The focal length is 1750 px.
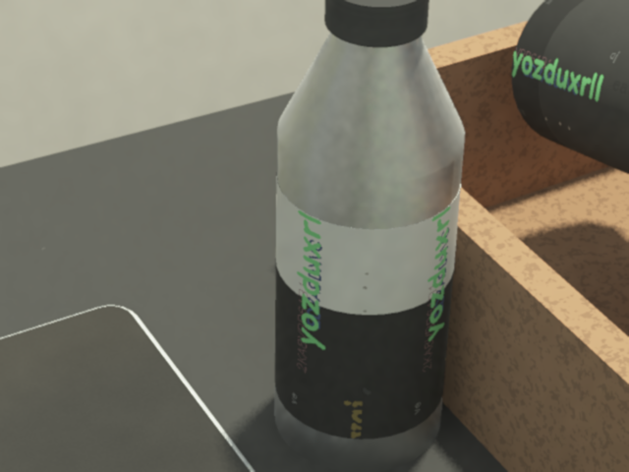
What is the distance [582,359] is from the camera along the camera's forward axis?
20.35 inches

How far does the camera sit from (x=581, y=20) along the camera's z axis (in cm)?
59.8

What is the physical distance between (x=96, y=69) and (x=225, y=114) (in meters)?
0.421

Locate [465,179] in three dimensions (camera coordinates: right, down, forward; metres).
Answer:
(0.058, -0.022, 0.678)

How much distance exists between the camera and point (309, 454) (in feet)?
1.894

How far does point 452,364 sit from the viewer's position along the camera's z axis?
0.589 m

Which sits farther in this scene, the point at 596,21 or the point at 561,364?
the point at 596,21

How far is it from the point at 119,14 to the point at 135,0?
14 millimetres

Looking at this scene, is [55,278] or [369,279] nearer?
[369,279]

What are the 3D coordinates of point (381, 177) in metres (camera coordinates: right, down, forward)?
(0.019, -0.017, 0.507)

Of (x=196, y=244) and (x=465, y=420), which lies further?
(x=196, y=244)

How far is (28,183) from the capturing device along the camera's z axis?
705 mm

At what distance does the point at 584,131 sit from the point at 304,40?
0.646 m

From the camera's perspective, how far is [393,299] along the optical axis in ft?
1.750

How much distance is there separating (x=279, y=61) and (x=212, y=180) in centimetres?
52.2

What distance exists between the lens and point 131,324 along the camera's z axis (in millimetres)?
622

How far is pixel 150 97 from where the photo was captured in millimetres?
1187
